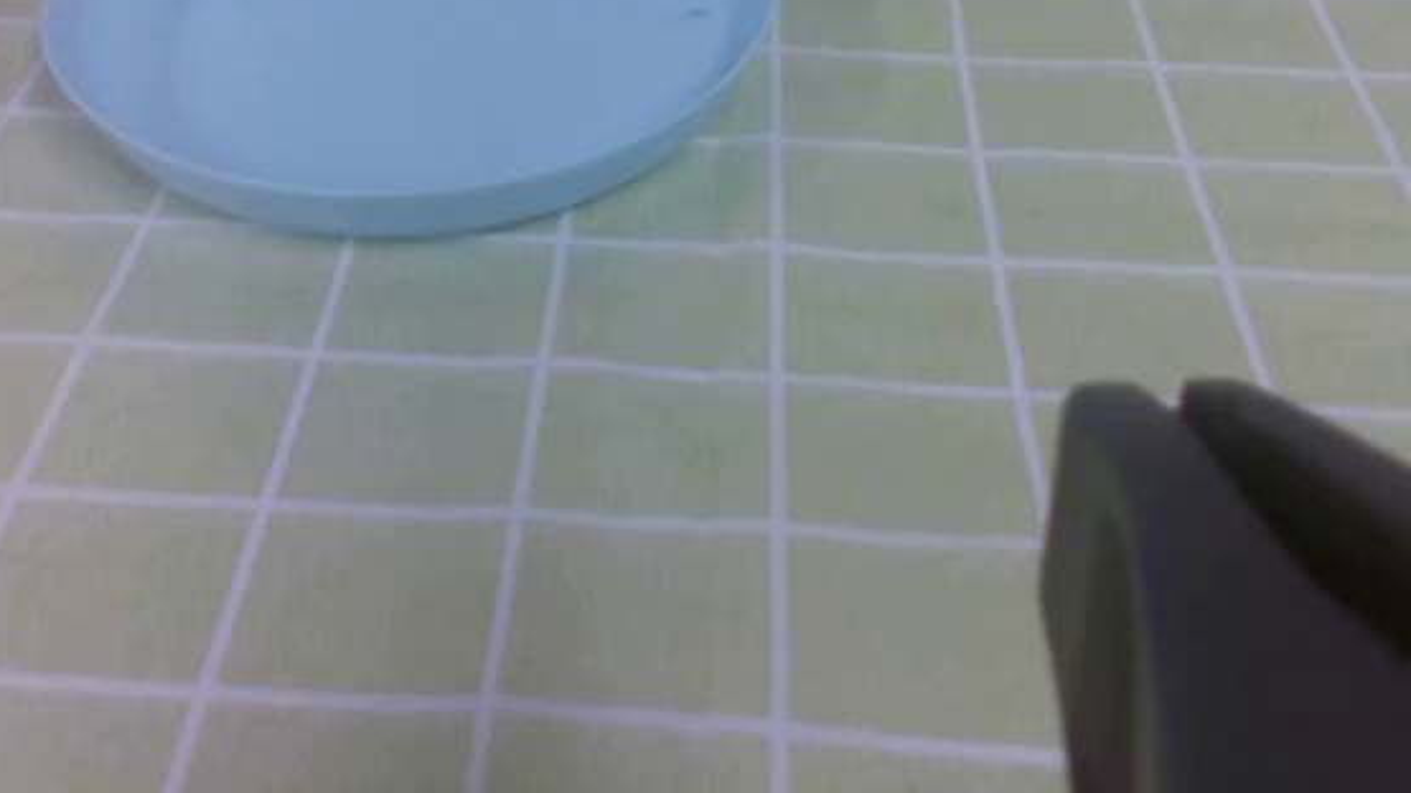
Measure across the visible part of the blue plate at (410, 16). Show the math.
Actual size ≈ 18.9 cm
Edge pixels: (41, 42), (770, 9)
Apparent size = √((770 − 41)² + (42 − 9)²) = 730 px
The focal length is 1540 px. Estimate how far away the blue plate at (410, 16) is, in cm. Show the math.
Distance from the camera = focal length × actual size / apparent size = 1540 × 18.9 / 730 = 39.9 cm
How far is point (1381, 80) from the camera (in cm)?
40.7
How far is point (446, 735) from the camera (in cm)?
26.2
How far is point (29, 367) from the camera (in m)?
0.330
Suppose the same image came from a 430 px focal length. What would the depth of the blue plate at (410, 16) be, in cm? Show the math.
Distance from the camera = focal length × actual size / apparent size = 430 × 18.9 / 730 = 11.1 cm
